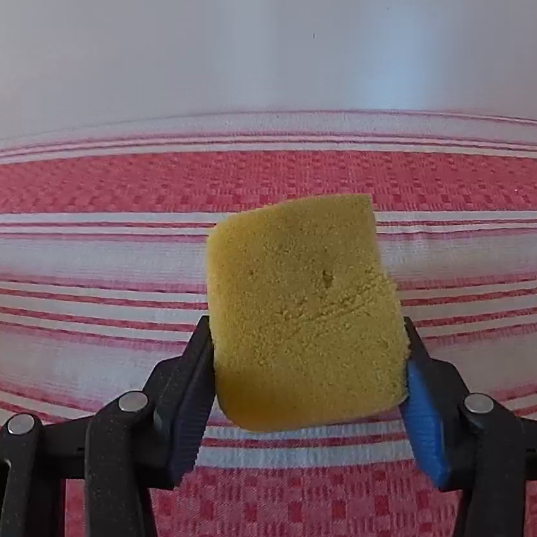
distance camera to the table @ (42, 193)	20.3 cm.
gripper opening for the yellow sponge	5.0 cm.
the yellow sponge camera distance	9.9 cm.
